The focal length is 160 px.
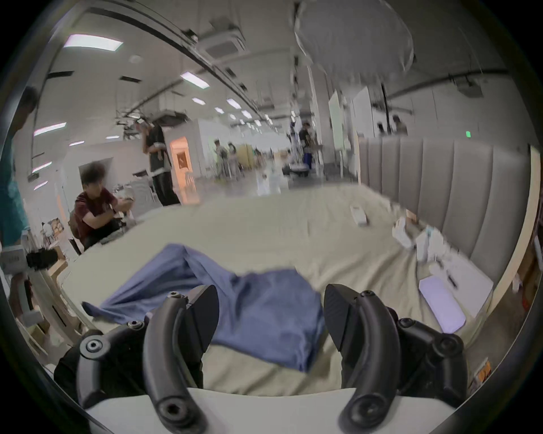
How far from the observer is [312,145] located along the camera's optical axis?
12.560 feet

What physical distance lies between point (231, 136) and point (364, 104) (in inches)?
241.33

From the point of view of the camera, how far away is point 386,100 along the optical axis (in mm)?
927

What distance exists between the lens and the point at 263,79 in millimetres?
5845

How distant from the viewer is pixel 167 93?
4819mm

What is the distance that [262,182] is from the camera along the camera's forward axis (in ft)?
14.212

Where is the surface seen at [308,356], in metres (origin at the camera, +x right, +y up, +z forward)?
(0.059, -0.223, 0.188)

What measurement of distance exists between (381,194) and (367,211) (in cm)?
28.1

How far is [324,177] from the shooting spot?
388.3 centimetres

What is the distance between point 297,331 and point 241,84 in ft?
28.988

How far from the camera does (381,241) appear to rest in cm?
44.3

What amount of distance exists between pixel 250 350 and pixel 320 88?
22.484ft

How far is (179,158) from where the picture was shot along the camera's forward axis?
6.589 m

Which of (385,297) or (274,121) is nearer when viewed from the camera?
(385,297)

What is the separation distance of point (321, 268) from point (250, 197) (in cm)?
81.1

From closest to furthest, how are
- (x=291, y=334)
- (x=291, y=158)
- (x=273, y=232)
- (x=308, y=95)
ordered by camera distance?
(x=291, y=334) < (x=273, y=232) < (x=291, y=158) < (x=308, y=95)

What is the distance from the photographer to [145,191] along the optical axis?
2.337m

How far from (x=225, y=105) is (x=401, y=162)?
26.309ft

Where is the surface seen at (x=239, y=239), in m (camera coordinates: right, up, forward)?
(-0.122, -0.083, 0.595)

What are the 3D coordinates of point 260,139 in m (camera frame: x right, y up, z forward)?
(-0.505, 3.620, 6.879)

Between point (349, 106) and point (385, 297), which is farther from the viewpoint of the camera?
point (349, 106)

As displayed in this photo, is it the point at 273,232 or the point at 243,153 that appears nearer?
the point at 273,232

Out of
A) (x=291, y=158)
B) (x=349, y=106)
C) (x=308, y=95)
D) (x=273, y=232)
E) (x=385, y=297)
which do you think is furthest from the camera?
(x=308, y=95)
